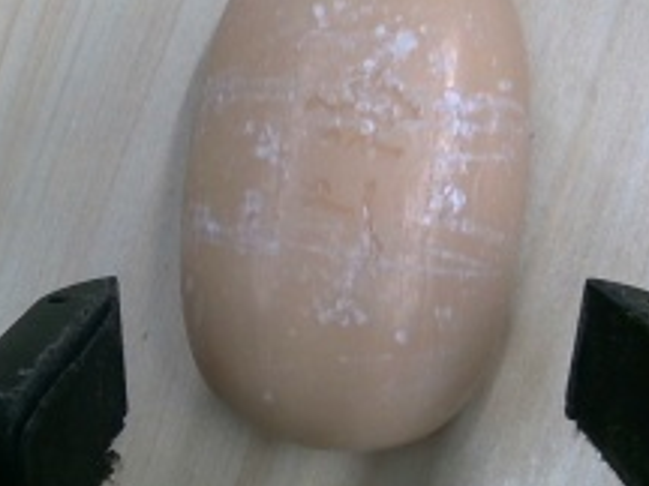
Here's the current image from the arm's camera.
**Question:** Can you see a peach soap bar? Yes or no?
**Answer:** Yes.

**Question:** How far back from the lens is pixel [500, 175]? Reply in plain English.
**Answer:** Looking through the camera, pixel [500, 175] is about 10.8cm away.

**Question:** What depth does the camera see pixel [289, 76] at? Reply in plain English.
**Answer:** The camera is separated from pixel [289, 76] by 10.8cm.

